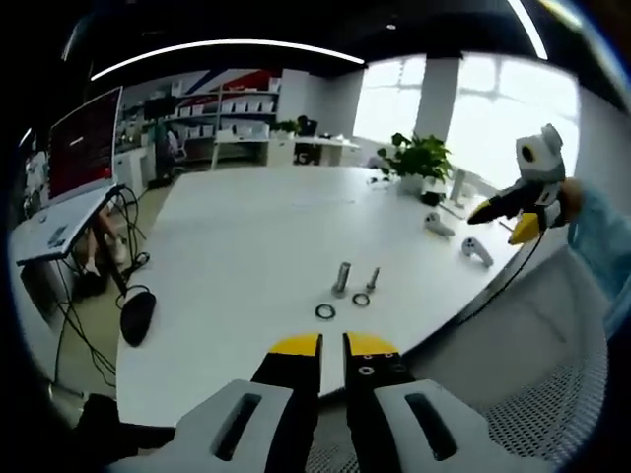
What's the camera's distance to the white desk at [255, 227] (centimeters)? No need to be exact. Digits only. 56
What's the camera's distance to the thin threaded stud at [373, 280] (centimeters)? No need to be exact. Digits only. 39
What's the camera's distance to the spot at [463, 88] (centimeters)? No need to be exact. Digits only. 182
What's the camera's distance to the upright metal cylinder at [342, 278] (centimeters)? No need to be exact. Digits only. 37
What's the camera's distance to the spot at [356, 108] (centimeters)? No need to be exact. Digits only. 399
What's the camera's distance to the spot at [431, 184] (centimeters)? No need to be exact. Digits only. 107
